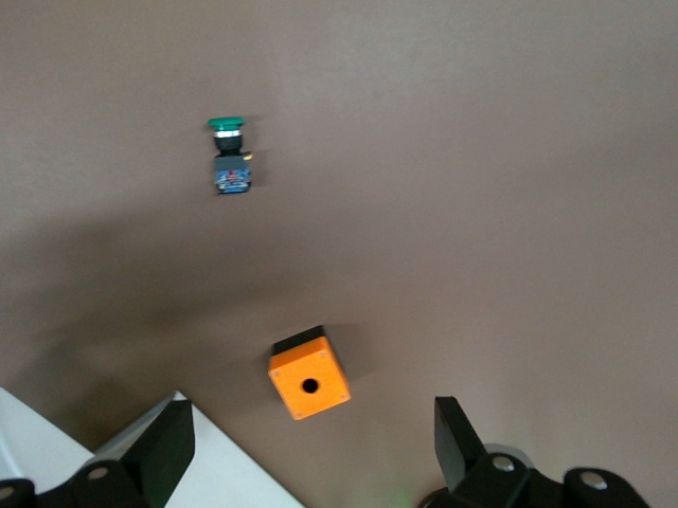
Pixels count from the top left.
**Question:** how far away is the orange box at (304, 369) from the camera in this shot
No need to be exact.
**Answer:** It's 0.48 m away.

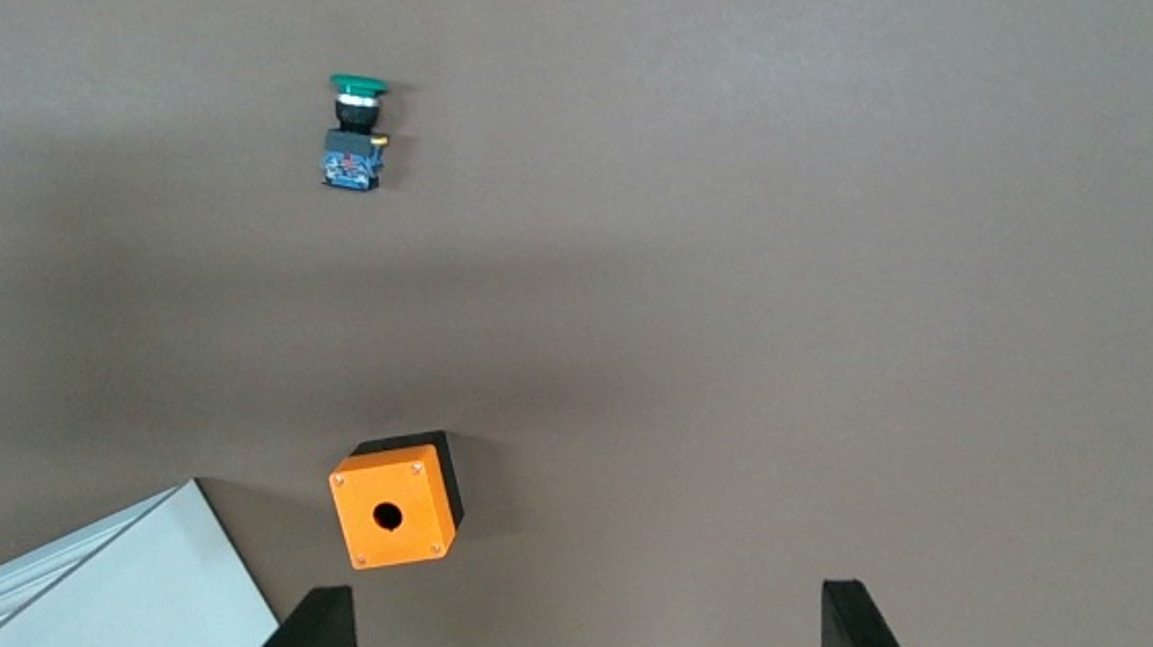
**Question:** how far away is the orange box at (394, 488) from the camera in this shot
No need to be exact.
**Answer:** It's 0.58 m away.

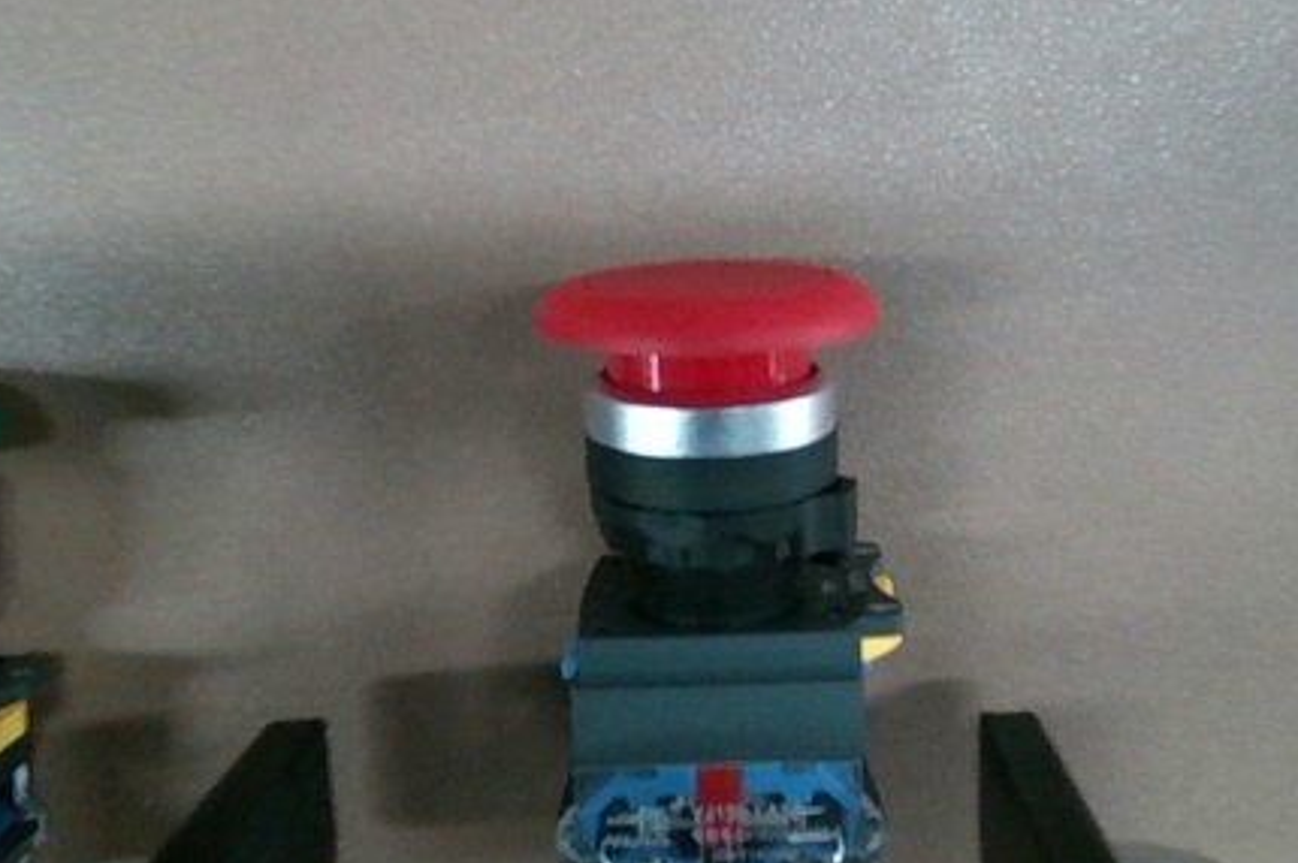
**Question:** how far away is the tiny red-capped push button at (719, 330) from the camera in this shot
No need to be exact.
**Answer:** It's 0.13 m away.

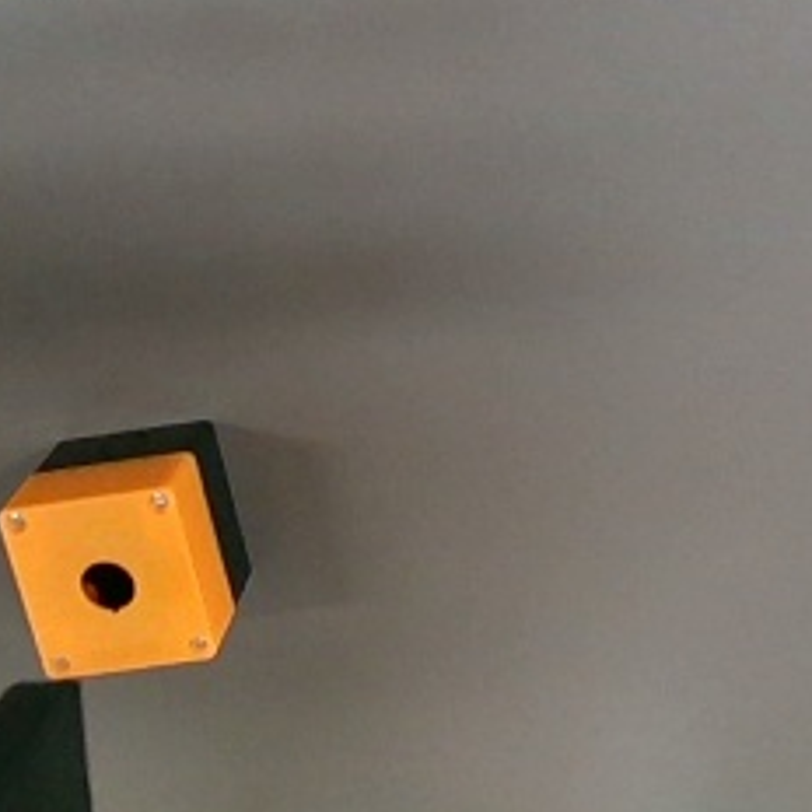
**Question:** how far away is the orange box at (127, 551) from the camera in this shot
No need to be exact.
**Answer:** It's 0.53 m away.

